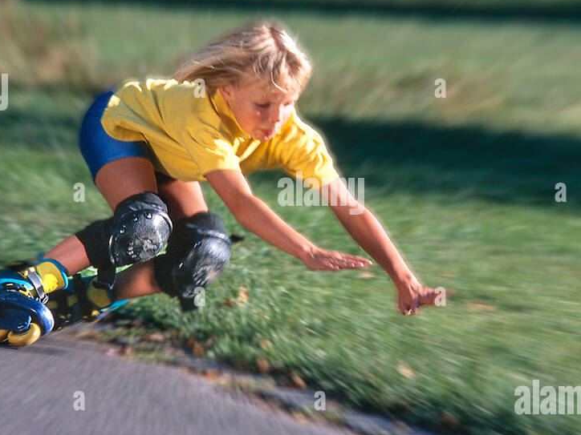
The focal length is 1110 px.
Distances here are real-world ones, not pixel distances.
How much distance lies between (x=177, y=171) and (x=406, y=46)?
17.8 metres

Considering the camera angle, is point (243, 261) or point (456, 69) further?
point (456, 69)

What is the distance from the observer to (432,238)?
7.69 meters

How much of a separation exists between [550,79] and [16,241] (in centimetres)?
1219

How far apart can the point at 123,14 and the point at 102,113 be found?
23.0 metres

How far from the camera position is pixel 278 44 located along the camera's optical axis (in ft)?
14.1

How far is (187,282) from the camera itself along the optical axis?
4710 mm

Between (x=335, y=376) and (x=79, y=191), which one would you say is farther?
(x=79, y=191)

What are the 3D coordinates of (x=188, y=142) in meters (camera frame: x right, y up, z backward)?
(-0.40, 0.30, -4.39)

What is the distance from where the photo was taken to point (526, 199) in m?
9.06

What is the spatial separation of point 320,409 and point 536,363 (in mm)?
1189

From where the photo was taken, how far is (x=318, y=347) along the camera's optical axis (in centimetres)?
512

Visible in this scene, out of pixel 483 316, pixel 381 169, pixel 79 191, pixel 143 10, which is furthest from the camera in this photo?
pixel 143 10

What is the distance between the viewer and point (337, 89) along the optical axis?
14987 mm

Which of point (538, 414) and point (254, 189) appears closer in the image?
point (538, 414)

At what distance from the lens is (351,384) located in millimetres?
4655

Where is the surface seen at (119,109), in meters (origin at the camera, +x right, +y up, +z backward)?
(-0.75, 0.47, -4.87)

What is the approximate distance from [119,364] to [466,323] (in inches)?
72.5

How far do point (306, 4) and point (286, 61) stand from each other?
28207mm

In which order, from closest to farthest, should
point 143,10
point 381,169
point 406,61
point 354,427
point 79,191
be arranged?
point 354,427 < point 79,191 < point 381,169 < point 406,61 < point 143,10

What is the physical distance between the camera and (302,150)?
4.55m

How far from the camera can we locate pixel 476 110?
44.6ft

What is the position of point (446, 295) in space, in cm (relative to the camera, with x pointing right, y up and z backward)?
(89, -45, -634)
